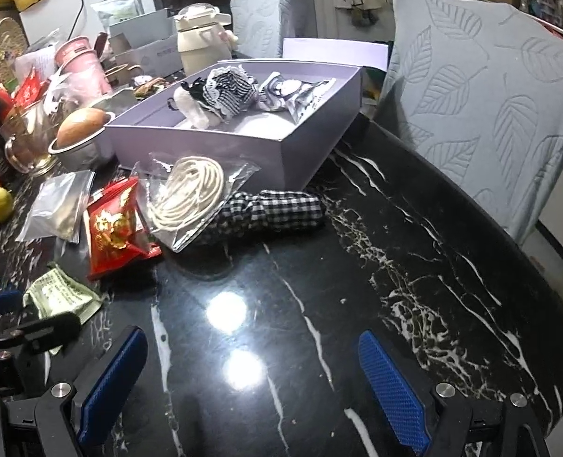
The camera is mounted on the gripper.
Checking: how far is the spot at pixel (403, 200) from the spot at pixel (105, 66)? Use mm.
887
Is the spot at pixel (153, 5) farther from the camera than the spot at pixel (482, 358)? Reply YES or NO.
YES
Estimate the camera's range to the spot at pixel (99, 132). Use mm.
272
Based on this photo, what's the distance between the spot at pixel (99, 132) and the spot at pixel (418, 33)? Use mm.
577
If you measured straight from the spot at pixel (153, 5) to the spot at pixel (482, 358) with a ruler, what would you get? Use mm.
1263
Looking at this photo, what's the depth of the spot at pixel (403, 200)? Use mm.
223
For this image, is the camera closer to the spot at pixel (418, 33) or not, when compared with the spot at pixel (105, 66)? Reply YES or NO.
YES
